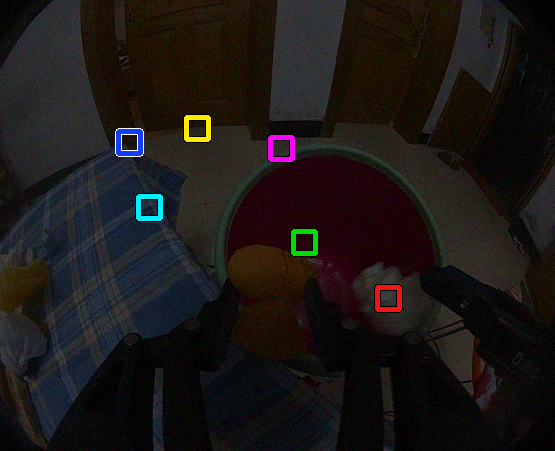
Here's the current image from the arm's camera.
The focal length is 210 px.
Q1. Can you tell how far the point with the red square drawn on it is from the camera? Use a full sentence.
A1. The z-distance from the camera to the point with the red square drawn on it is 142 mm.

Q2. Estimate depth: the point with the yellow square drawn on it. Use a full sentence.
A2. From where the picture was taken, the point with the yellow square drawn on it is about 1311 mm away.

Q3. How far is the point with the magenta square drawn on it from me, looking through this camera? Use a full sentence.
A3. The point with the magenta square drawn on it has a depth from the camera of 1201 mm.

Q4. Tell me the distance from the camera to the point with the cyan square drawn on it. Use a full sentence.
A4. The point with the cyan square drawn on it appears at a camera distance of 173 mm.

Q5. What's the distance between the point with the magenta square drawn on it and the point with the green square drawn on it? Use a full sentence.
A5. A straight line from the point with the magenta square drawn on it to the point with the green square drawn on it would be 948 mm long.

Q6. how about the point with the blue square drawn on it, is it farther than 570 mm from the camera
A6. Yep.

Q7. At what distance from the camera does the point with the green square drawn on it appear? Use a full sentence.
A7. From the viewpoint of this photo, the point with the green square drawn on it is 397 mm away.

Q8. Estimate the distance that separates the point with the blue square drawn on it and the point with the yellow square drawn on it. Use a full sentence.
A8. The Euclidean distance from the point with the blue square drawn on it to the point with the yellow square drawn on it measures 487 mm.

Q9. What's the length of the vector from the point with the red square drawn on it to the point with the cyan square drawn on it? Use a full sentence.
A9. The estimated distance from the point with the cyan square drawn on it to the point with the red square drawn on it is 219 mm.

